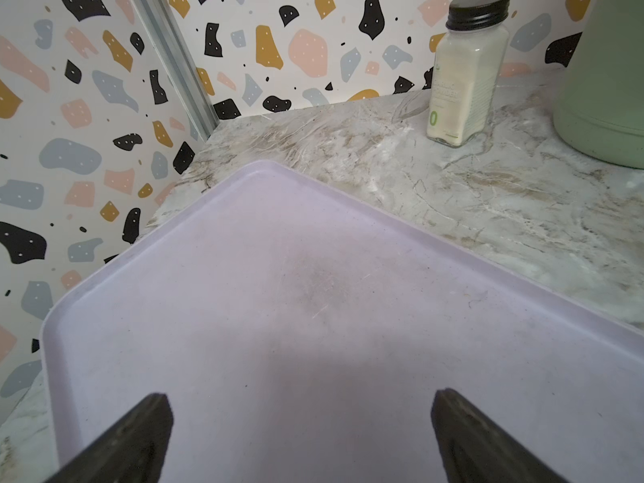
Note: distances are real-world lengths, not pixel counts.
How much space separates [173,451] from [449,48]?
13.61 inches

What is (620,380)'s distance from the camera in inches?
5.57

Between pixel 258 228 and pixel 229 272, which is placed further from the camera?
pixel 258 228

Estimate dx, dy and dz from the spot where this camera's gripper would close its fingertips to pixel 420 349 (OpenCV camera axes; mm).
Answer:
(66, 10, 75)

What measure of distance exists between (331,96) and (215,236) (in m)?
0.301

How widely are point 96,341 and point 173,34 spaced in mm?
408

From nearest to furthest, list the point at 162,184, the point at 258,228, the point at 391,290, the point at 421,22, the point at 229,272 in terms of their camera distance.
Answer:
the point at 391,290, the point at 229,272, the point at 258,228, the point at 421,22, the point at 162,184

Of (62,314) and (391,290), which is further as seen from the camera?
(62,314)

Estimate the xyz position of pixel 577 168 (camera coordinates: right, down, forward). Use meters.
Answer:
(0.210, -0.056, 0.240)

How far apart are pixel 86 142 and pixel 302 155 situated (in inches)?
10.09

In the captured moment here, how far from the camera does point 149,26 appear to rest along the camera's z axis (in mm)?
377

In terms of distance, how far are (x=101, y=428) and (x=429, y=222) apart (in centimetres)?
27.9

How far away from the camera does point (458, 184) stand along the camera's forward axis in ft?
0.832

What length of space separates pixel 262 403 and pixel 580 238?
23.6 centimetres

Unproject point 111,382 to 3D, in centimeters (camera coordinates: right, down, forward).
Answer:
(-15.8, 9.8, 18.9)

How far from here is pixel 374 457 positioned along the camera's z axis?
139 millimetres

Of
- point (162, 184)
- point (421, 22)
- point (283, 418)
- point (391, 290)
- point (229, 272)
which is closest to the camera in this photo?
point (283, 418)

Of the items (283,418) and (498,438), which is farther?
(283,418)

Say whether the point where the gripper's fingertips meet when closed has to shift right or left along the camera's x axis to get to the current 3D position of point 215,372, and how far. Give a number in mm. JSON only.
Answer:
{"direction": "left", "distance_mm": 67}

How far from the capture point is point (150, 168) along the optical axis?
0.381m

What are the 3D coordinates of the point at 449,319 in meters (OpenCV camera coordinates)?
(0.081, 0.047, 0.178)

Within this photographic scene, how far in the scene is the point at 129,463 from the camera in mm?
71

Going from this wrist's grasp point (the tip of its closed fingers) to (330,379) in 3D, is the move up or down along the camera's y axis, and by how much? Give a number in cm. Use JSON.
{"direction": "down", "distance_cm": 2.8}

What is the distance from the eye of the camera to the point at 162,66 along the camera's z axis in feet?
1.330

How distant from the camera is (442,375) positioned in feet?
0.517

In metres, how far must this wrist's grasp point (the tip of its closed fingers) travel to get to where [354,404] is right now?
0.076

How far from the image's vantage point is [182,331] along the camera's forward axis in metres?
0.206
